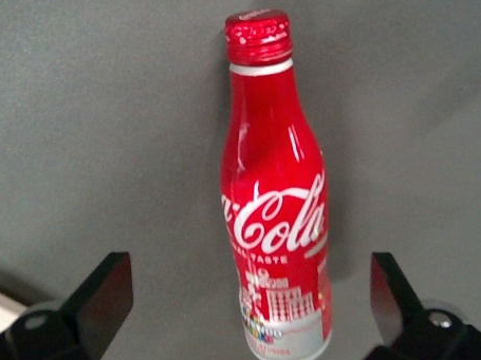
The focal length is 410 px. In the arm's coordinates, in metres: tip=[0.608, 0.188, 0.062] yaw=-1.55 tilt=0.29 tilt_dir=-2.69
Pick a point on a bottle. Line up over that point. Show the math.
Bottle: at (273, 177)
Spot straight below the gripper: (243, 232)
Gap right in the picture ≈ 0.014 m
Gap up in the picture ≈ 0.025 m
Picture right, in the arm's axes = (cos(yaw), sin(yaw)) = (cos(-1.55), sin(-1.55)) = (0.021, -1.000)
Picture up, in the arm's axes = (-sin(yaw), cos(yaw)) = (1.000, 0.021)
Move = gap right × picture right + gap up × picture up = 0.014 × (0.021, -1.000) + 0.025 × (1.000, 0.021) = (0.025, -0.013) m
Target = tip + move = (0.608, 0.188) + (0.025, -0.013) = (0.633, 0.175) m
Length of the move = √(0.025² + (-0.013)²) = 0.028 m
Lined up already (within 0.02 m)? 0.028 ≥ 0.02, so no
